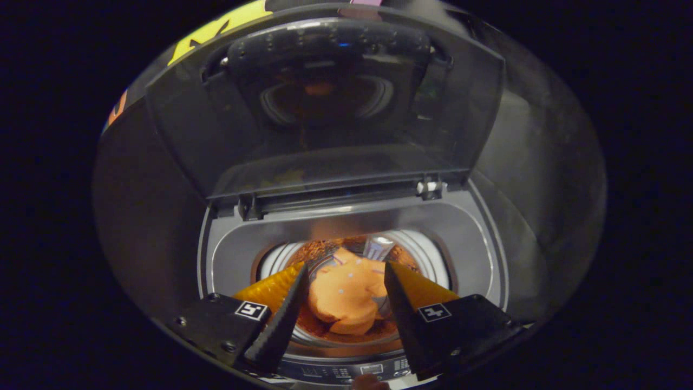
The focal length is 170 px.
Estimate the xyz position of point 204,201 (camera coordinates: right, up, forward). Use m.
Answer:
(-0.211, -0.007, 0.184)

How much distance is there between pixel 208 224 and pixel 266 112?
7.02 inches

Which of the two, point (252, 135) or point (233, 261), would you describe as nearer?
point (252, 135)

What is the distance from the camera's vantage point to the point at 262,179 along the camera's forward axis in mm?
197

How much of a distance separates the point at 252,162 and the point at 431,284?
0.738 ft

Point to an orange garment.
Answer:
[346, 295]

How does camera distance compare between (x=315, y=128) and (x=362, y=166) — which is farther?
(x=362, y=166)

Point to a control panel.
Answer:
(357, 371)

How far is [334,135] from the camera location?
0.17 meters

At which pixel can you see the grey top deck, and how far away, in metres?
(232,248), 0.179 metres

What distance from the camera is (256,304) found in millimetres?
66

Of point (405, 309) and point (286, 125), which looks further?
point (286, 125)

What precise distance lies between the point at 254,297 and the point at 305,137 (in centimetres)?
16.8

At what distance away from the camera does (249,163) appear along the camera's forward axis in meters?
0.18

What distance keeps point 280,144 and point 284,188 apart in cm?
6.2

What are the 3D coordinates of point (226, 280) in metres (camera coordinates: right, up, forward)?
(-0.165, -0.125, 0.156)

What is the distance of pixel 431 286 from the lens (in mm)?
97

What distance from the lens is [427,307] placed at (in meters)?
0.07

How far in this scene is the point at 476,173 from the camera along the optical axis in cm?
46.6

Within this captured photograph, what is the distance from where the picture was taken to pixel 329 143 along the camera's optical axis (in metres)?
0.17
